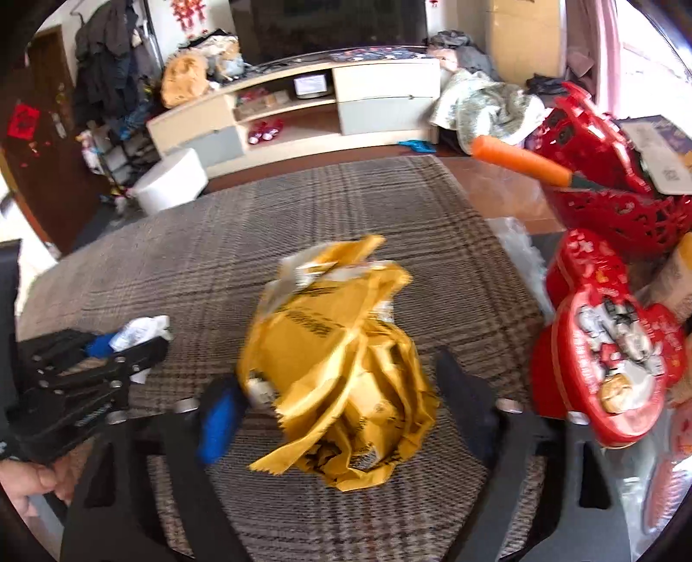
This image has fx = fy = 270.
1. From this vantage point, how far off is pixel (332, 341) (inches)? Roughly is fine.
Roughly 3 inches.
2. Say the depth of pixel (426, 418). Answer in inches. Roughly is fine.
Roughly 3 inches.
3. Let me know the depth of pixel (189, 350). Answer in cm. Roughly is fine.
Roughly 17 centimeters.
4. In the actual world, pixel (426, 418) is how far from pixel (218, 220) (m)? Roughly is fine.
Roughly 0.27 meters.
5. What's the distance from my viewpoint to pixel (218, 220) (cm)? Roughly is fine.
Roughly 27 centimeters.
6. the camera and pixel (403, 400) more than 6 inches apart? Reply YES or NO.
NO.
